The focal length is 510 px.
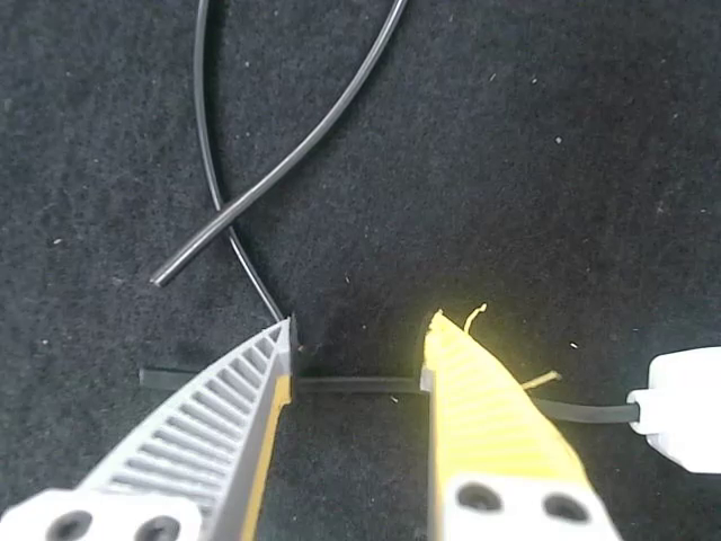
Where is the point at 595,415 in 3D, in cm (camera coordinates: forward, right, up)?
(14.5, 7.0, -4.3)

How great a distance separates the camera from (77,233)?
137mm

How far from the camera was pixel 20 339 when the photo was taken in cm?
13.9

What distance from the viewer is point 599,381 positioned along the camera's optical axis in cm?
14.8

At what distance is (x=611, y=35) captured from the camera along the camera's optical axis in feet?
0.466

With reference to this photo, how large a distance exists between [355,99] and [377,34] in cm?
1.8

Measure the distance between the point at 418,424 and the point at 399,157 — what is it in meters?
0.075

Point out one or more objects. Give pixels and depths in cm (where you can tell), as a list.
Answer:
- white outlet socket (686, 424): 13.6 cm
- thin black cable (355, 386)

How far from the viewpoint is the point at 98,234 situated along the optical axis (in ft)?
0.452

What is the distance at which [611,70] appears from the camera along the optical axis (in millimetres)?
143

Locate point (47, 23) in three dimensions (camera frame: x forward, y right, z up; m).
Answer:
(0.134, -0.078, 0.063)

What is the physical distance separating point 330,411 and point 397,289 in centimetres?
3.9

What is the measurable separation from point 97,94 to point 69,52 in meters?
0.013

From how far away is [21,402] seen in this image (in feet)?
0.459

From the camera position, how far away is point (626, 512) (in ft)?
0.495
